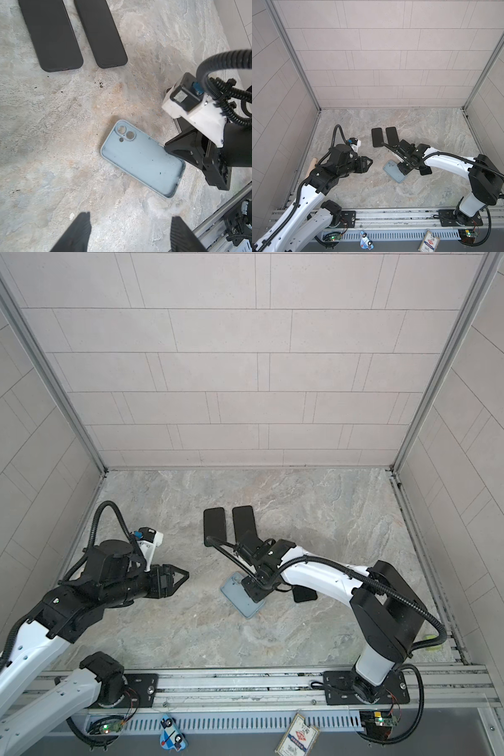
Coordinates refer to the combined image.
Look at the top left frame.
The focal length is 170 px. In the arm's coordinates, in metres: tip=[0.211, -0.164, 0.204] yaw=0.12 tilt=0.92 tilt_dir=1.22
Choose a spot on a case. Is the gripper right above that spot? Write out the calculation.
Case: at (140, 158)
Spot straight below the gripper: (59, 200)
Gap right in the image ≈ 0.127 m
Gap up in the image ≈ 0.060 m
Image right, in the arm's axes = (cos(yaw), sin(yaw)) = (cos(0.12), sin(0.12)) = (0.993, 0.120)
Image up, in the arm's axes = (-sin(yaw), cos(yaw)) = (-0.120, 0.993)
Move = gap right × image right + gap up × image up = 0.127 × (0.993, 0.120) + 0.060 × (-0.120, 0.993) = (0.119, 0.075) m
Target = tip + move = (0.211, -0.164) + (0.119, 0.075) = (0.330, -0.089) m
Distance to move = √(0.119² + 0.075²) = 0.141 m
Lined up (within 0.02 m)? 0.141 ≥ 0.02, so no
